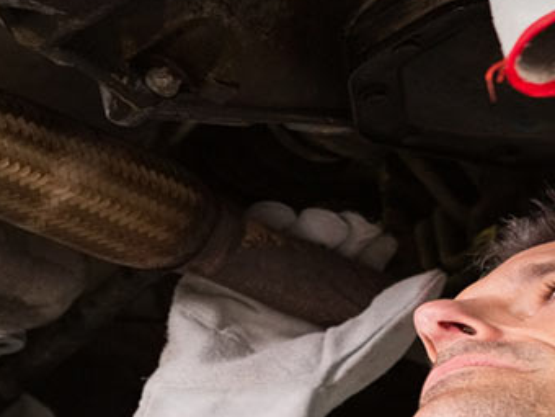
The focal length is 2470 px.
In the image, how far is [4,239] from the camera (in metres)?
1.97

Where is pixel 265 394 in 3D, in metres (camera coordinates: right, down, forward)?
(-0.01, 0.14, 1.89)

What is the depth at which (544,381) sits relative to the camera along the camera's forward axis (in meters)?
1.50

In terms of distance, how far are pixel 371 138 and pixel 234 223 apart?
6.8 inches

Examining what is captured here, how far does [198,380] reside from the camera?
193 centimetres

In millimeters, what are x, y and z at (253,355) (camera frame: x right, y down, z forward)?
(-18, 115, 1930)

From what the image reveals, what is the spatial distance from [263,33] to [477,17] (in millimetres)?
169

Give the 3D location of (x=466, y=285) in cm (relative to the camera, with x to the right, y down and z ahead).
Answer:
(15, 6, 201)

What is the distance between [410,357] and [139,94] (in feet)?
1.66

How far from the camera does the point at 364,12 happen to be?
5.52 feet

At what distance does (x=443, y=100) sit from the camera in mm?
1721

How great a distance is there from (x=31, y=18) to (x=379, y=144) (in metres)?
0.30

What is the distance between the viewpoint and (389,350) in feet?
6.27

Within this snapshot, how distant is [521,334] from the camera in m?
1.55

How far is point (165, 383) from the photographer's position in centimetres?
194

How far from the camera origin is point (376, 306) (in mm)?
1909
